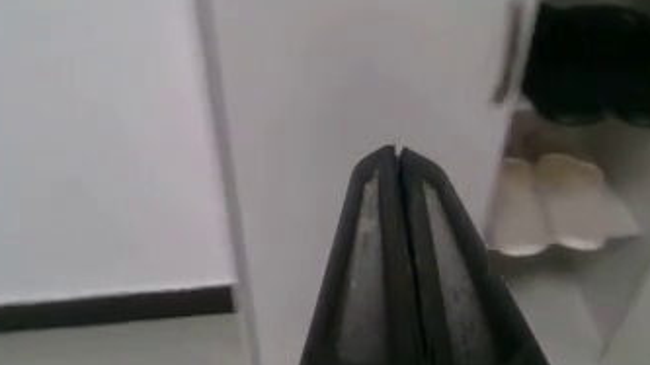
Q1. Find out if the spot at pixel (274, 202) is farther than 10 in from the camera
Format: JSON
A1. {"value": true}

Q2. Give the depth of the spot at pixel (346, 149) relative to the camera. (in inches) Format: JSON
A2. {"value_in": 20.7}

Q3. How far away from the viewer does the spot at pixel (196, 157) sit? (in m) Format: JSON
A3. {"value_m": 0.849}

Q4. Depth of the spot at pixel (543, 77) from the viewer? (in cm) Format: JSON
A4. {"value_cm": 61.7}

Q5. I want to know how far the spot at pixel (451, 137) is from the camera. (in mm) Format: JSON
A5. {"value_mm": 532}

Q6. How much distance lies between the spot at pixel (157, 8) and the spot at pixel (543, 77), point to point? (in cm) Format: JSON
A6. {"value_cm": 41.8}

